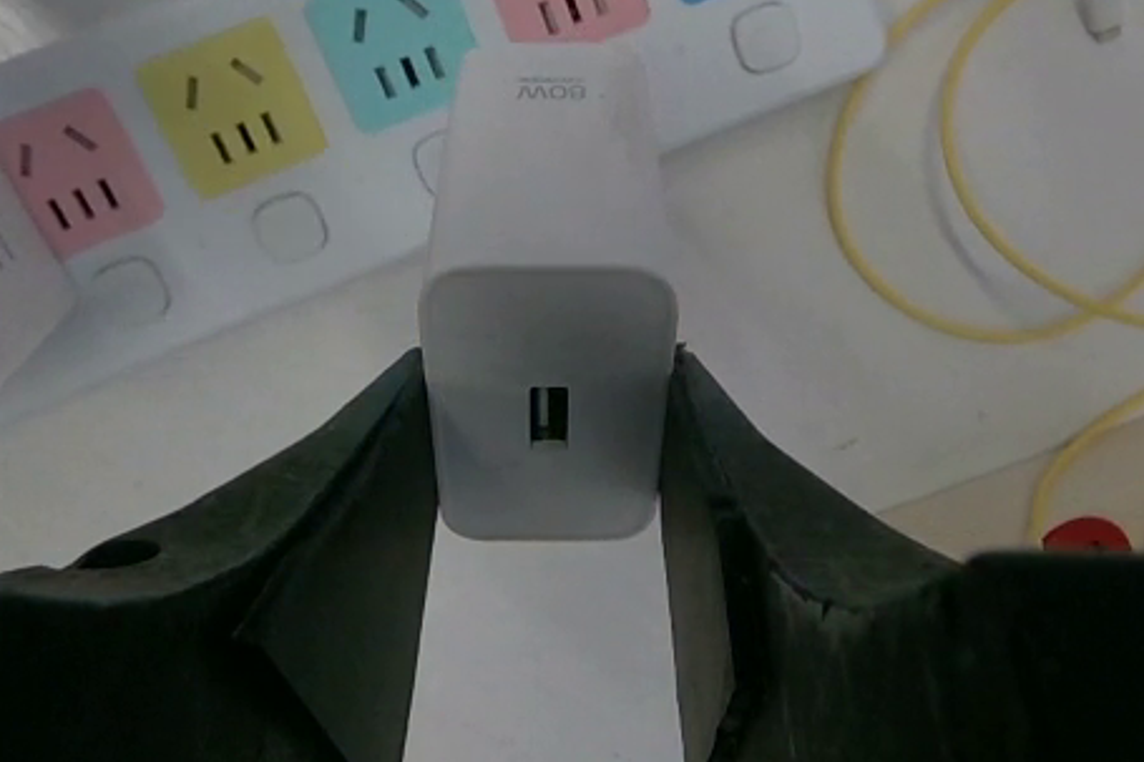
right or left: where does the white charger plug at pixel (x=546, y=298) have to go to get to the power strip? left
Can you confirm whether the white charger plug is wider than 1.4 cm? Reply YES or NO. YES
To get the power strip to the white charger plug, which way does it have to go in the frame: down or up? down
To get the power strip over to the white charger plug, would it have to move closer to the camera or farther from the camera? closer
